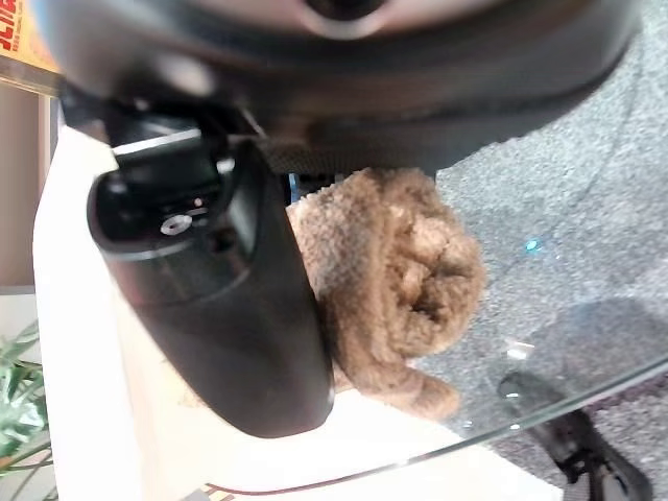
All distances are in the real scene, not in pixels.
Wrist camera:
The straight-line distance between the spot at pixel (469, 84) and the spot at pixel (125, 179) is 6.4 centimetres.
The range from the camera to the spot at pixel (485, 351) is 49.8 centimetres.
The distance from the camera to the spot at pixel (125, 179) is 6.0 centimetres.
